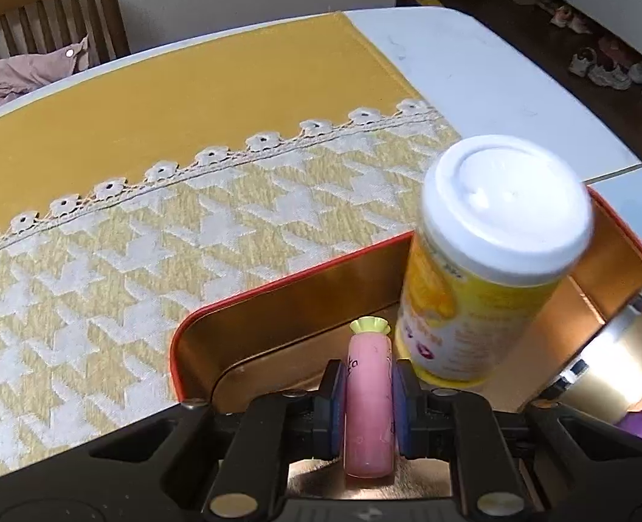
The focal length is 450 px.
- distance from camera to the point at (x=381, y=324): 169 mm.
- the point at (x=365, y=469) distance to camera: 120 mm.
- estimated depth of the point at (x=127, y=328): 219 mm.
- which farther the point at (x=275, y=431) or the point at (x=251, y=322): The point at (x=251, y=322).
